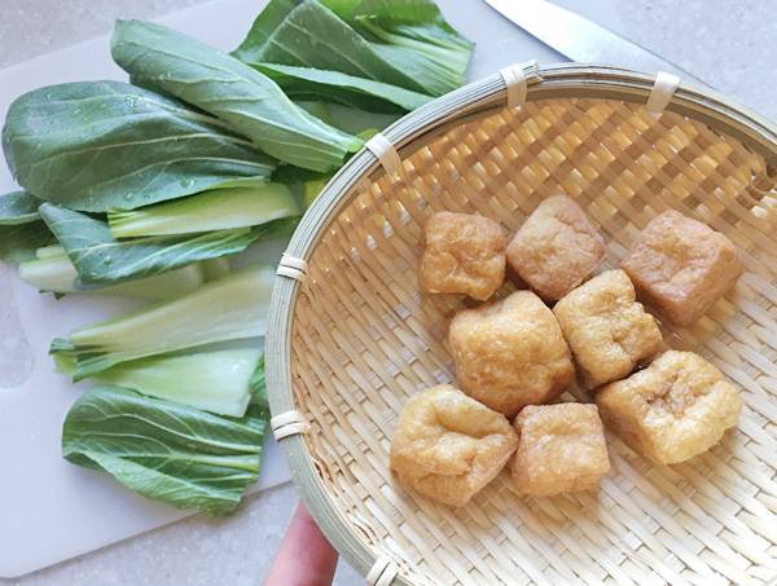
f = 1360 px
What is the longest measurement of the cut vegetable end located at <176, 324>? Use cm. Round it. Just the number.
=> 9
To pick up the golden brown tofu cube located at <671, 408>, how wide is it across? Use cm. Round it. Just the number.
=> 4
Depth to the cut vegetable end located at <176, 324>, please. Use cm. Round it. Just the number.
=> 55
Find the depth of the golden brown tofu cube located at <671, 408>. Use cm. Round it. Just the number.
=> 48
What's the depth of the green leafy vegetable located at <141, 252> in this frame? Use cm. Round it. Just the number.
=> 53
